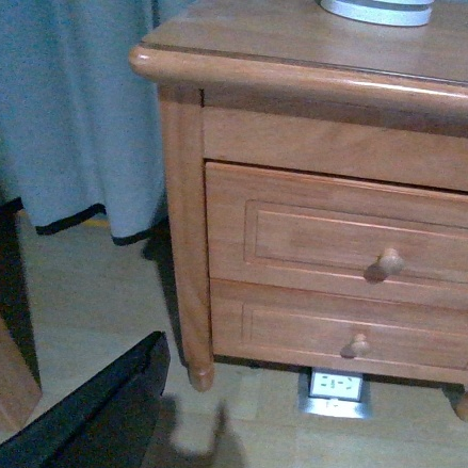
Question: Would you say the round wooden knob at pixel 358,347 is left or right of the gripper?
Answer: right

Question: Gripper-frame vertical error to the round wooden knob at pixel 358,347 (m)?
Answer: 0.269 metres down

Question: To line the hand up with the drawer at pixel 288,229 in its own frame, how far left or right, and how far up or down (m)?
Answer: 0.018 metres to the left, 0.108 metres down

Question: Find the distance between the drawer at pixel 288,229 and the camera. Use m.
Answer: 0.409 metres

